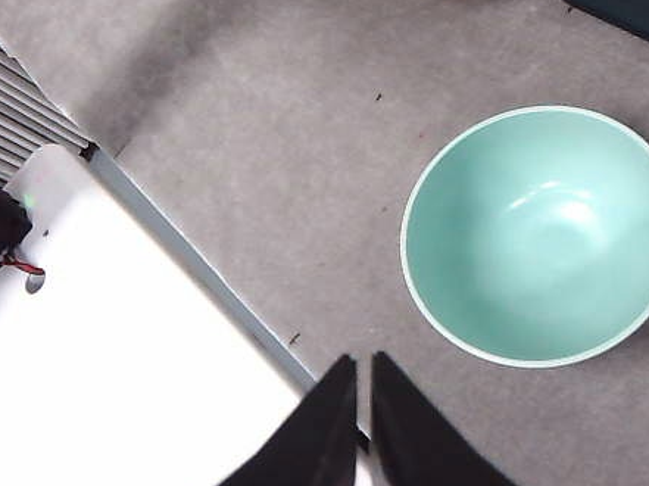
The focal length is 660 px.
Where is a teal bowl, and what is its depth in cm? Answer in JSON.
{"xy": [543, 221], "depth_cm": 33.9}
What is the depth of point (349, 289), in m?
0.379
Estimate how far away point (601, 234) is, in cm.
32.0
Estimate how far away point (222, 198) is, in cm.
44.3
